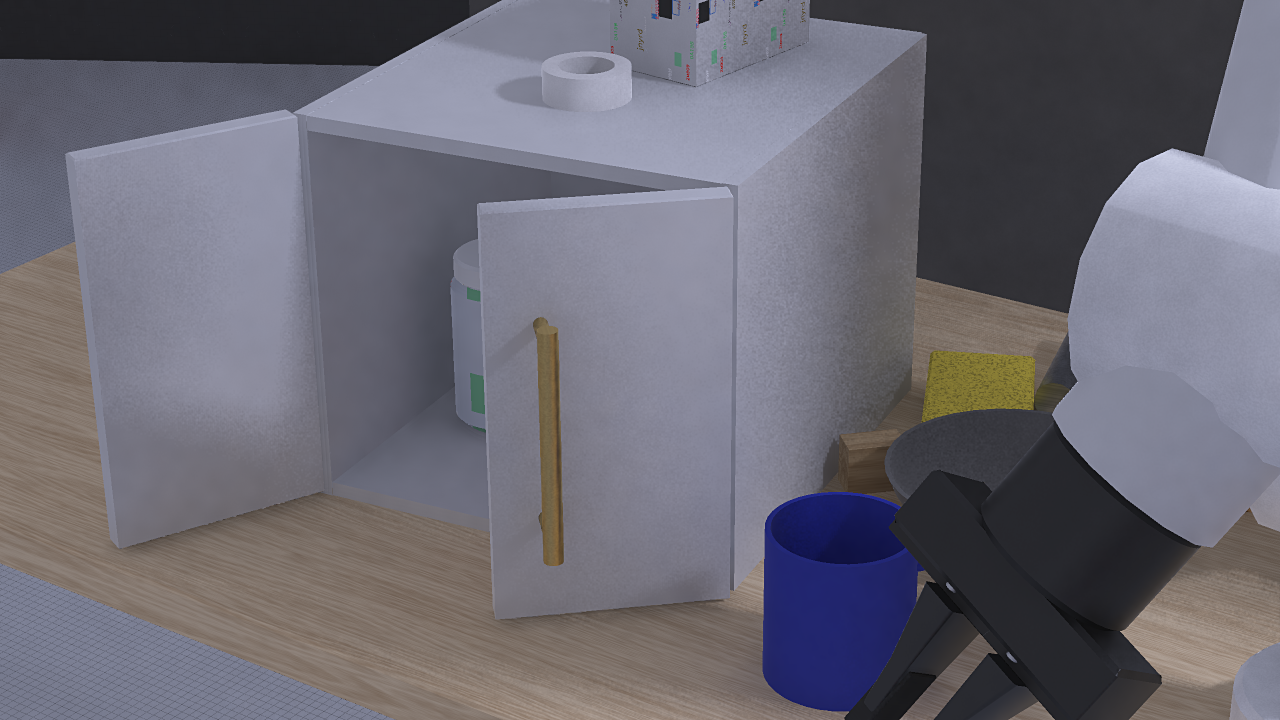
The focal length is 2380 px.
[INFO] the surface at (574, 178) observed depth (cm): 160
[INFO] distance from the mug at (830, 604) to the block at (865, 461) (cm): 24
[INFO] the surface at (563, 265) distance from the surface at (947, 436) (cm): 32
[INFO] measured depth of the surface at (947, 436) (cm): 142
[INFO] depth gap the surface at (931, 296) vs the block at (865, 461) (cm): 28
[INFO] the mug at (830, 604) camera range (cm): 118
